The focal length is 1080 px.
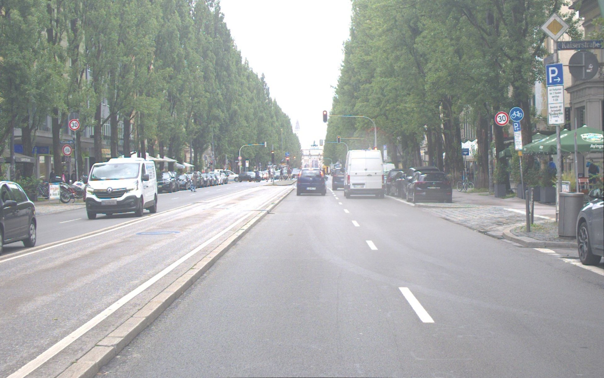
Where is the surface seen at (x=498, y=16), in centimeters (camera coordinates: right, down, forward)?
(1030, -867, 5589)

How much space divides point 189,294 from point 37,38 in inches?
1735

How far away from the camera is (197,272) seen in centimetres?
1476

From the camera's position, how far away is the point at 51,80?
5573cm

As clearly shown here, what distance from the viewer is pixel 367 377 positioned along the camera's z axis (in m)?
7.93

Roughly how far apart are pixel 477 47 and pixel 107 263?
36.8 meters

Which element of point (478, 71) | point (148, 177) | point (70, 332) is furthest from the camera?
point (478, 71)

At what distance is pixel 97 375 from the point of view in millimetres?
7673

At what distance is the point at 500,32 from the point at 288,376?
145 ft

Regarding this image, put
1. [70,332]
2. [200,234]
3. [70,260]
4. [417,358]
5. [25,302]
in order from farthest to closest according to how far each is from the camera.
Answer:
[200,234] > [70,260] > [25,302] > [70,332] > [417,358]

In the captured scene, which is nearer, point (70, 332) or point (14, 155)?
point (70, 332)

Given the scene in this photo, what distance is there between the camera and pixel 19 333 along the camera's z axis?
9458mm

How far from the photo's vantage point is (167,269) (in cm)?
1523

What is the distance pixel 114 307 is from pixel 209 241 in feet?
31.8

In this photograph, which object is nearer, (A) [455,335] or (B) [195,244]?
(A) [455,335]

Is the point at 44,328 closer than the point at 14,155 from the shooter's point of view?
Yes

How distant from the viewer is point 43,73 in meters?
55.4

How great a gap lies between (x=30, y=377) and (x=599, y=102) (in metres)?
51.6

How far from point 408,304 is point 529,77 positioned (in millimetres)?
37694

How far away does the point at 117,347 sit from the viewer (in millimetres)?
8711

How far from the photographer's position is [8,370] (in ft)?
25.0

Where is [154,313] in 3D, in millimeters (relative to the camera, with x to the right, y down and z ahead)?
(-1441, 1260, 10653)

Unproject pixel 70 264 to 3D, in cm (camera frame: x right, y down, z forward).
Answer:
(-346, 118, 1623)
